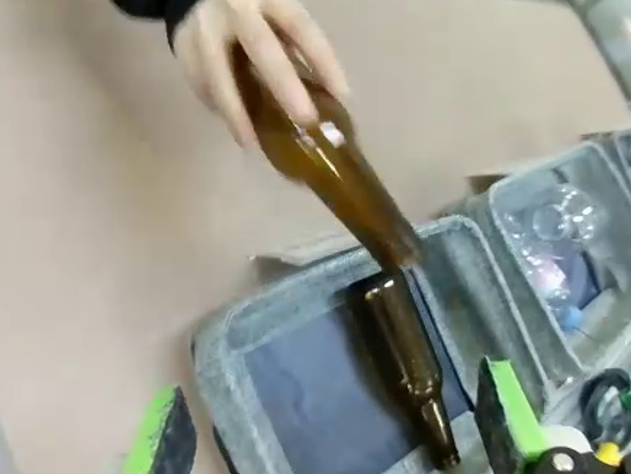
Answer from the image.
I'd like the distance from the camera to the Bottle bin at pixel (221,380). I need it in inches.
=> 13.3 inches
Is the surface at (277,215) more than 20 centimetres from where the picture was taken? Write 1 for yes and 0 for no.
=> 1
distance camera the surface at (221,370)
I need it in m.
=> 0.335 metres
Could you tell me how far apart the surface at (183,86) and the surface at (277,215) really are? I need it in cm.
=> 15.4 centimetres
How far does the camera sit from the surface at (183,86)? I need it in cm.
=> 47.7 centimetres
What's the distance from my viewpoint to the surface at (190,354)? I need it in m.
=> 0.402 metres
